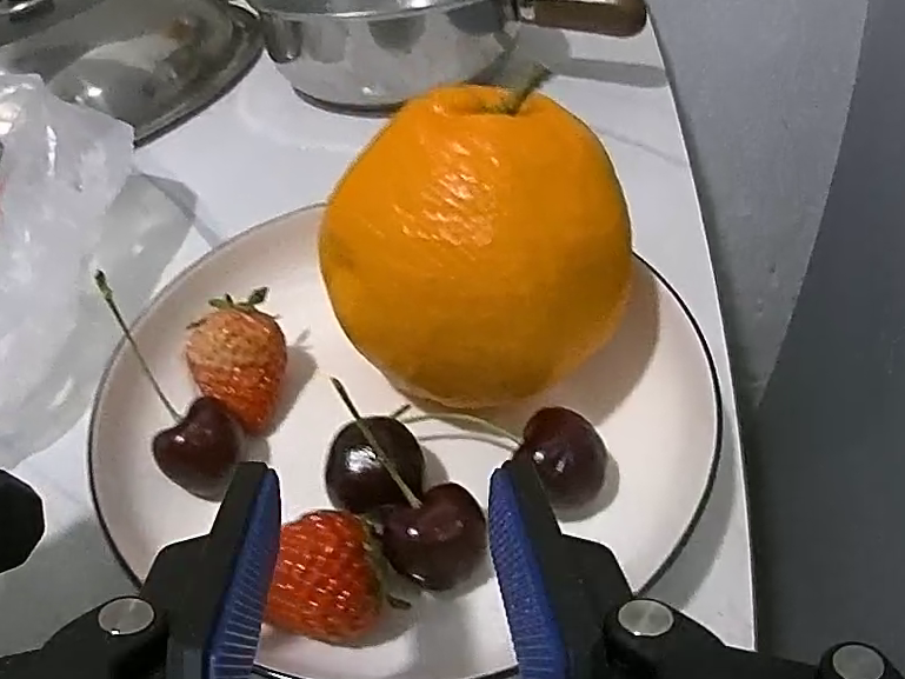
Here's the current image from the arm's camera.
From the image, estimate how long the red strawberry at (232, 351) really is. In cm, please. Roughly 5 cm
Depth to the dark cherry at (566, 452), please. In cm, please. Roughly 18 cm
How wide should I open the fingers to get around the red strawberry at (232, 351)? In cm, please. Roughly 3 cm
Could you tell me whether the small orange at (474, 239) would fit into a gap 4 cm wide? No
